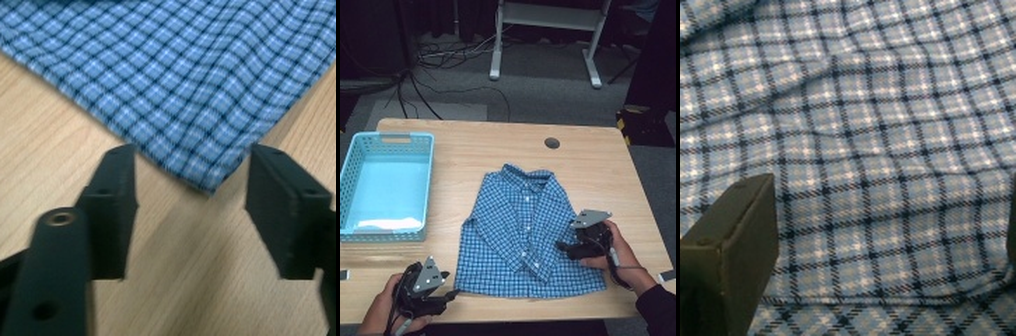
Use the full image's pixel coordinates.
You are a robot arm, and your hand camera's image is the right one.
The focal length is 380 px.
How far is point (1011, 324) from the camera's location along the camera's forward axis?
0.13 metres

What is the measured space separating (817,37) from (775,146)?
0.178 ft

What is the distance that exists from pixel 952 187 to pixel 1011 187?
2.3 cm

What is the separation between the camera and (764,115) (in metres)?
0.15

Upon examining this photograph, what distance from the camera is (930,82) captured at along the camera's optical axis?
0.522 ft

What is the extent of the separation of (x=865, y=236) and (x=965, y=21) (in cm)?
10.4

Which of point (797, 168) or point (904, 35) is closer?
point (797, 168)

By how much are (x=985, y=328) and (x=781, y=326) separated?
0.07 metres

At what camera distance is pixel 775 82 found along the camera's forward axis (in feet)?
0.48

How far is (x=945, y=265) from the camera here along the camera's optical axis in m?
0.14

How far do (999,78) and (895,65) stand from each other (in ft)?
0.15

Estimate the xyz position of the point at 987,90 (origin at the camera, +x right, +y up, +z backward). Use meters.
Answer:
(0.059, 0.033, -0.158)

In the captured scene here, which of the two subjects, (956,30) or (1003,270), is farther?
(956,30)

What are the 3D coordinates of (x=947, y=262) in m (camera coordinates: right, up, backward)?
(0.037, -0.035, -0.137)

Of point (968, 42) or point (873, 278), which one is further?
point (968, 42)

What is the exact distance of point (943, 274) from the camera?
0.445ft

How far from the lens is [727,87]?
0.477 feet

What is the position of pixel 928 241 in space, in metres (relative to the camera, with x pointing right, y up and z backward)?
(0.030, -0.027, -0.138)

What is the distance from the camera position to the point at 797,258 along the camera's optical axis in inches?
5.14

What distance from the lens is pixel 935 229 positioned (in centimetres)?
13.8
